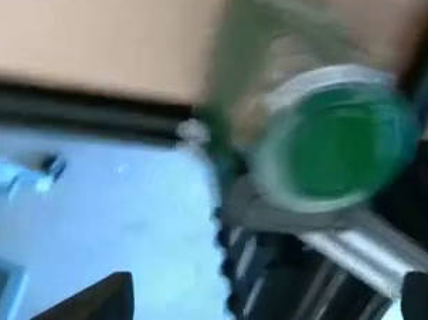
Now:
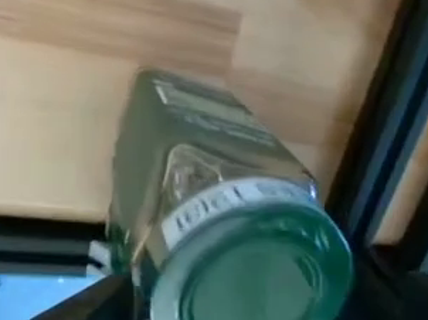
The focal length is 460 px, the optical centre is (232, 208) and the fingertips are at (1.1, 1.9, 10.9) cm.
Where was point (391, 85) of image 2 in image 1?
out of view
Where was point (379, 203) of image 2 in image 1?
out of view
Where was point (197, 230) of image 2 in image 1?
[294, 102]
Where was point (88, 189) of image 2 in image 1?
[183, 74]
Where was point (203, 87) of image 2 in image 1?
out of view
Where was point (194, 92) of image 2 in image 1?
out of view
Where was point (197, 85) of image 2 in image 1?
out of view
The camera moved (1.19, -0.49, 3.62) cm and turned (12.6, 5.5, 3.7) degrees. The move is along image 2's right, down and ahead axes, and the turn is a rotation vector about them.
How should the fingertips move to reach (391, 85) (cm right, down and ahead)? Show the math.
Match in image 1: out of view, so can't triangulate
Depth by eye ~ 19.0 cm
Right of the camera = (x - centre x) * depth / focal length = (391 - 232) * 19.0 / 460 = 6.6 cm
Down from the camera = (y - centre y) * depth / focal length = (85 - 208) * 19.0 / 460 = -5.1 cm
From the fingertips = (right, down, depth) - fingertips = (6.6, -5.1, 19.0) - (1.1, 1.9, 10.9) = (5.5, -7.0, 8.1) cm
Would closing now pinch that exact spot? no
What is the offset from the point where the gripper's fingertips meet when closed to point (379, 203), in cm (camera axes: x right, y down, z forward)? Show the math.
Match in image 1: out of view, so can't triangulate
Depth by eye ~ 21.5 cm
Right of the camera = (x - centre x) * depth / focal length = (379 - 232) * 21.5 / 460 = 6.9 cm
Down from the camera = (y - centre y) * depth / focal length = (203 - 208) * 21.5 / 460 = -0.2 cm
From the fingertips = (right, down, depth) - fingertips = (6.9, -0.2, 21.5) - (1.1, 1.9, 10.9) = (5.8, -2.1, 10.6) cm
Would closing now pinch that exact spot? no
